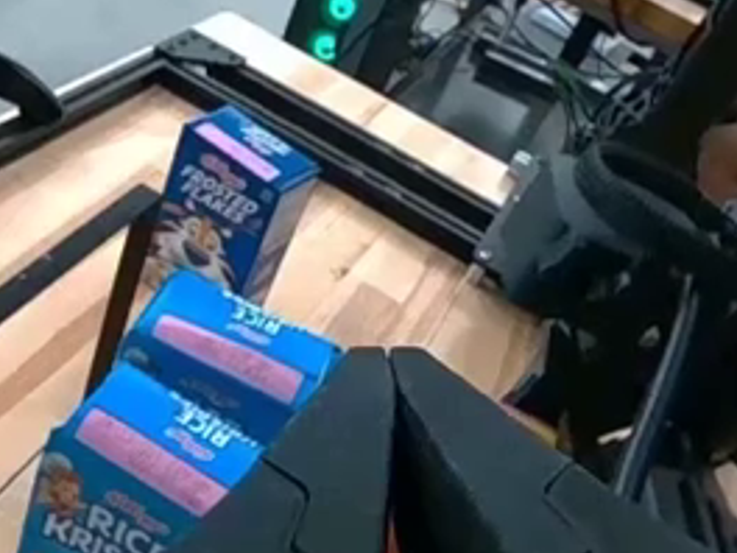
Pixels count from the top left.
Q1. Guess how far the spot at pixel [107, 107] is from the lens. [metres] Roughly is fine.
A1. approx. 0.70 metres

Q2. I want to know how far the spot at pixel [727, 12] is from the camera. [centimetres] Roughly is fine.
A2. approx. 51 centimetres

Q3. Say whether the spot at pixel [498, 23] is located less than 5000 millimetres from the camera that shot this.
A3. yes

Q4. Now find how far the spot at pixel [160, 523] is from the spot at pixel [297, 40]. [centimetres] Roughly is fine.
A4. approx. 220 centimetres

